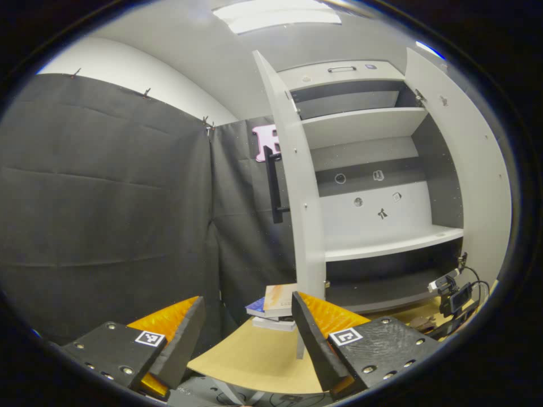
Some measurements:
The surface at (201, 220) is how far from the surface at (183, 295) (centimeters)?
55

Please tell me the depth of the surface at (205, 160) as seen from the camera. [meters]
1.22

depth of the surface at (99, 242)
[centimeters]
53

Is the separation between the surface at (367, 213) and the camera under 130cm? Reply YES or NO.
YES

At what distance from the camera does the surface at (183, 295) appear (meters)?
0.83

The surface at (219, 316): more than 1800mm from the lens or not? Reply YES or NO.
NO

